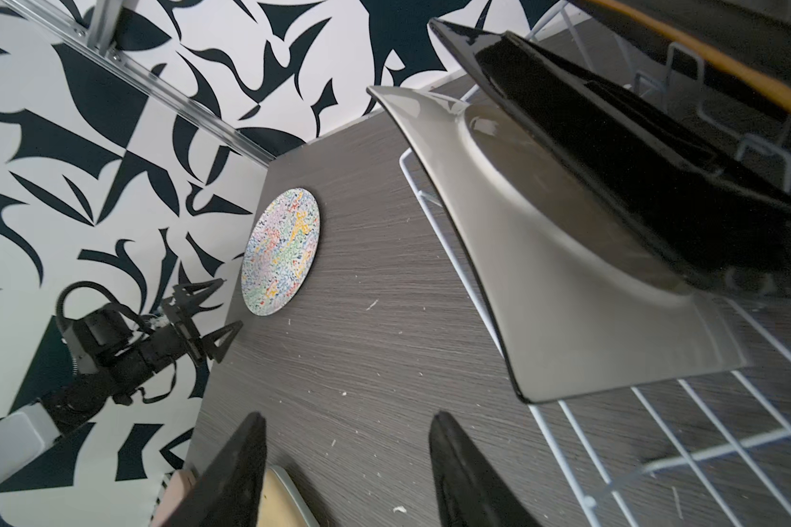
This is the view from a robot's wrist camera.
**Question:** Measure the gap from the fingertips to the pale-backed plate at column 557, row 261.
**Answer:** Roughly 0.102 meters

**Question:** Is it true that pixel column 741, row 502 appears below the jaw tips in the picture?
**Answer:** Yes

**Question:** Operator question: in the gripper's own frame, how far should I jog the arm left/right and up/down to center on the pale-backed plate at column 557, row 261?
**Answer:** 0.086 meters right and 0.023 meters up

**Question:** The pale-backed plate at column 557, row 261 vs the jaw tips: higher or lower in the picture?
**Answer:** Higher

